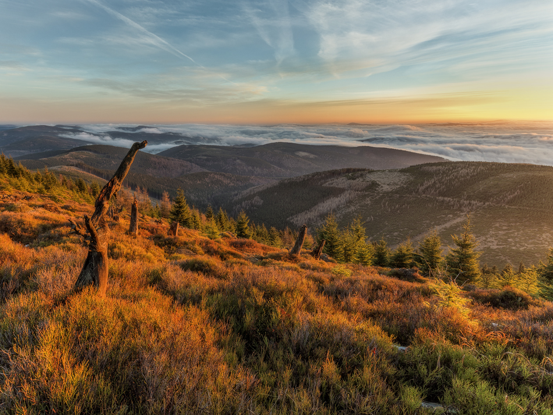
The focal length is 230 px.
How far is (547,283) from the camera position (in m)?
15.9

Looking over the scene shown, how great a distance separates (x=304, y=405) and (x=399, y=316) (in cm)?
353

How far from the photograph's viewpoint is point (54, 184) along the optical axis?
56.8 meters

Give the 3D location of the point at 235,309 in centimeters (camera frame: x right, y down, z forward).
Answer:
(-78, 194, 444)

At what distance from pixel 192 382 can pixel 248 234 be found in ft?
147

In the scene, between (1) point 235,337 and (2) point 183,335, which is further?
(1) point 235,337

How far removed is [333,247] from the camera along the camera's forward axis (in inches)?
1136

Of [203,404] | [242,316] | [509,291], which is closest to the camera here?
[203,404]

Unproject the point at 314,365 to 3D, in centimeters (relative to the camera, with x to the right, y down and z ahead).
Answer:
(47, 193, 286)

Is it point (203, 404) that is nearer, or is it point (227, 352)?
point (203, 404)

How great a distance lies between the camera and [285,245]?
59281mm

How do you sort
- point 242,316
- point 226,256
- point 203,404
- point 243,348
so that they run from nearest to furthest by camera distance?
point 203,404, point 243,348, point 242,316, point 226,256

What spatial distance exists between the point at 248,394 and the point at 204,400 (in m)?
0.47

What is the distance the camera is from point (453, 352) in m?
3.22

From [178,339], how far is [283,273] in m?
5.32

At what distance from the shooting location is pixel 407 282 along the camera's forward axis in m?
9.65

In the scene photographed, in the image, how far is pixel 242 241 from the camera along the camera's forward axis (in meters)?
19.8

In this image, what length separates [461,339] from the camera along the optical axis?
3.89 m

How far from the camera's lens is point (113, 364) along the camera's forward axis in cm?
245

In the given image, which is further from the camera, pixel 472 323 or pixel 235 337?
pixel 472 323

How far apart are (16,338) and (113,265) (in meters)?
3.54

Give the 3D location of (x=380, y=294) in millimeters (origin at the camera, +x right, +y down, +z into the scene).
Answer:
(2836, 2370, 6328)

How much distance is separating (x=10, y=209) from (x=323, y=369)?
20415 millimetres
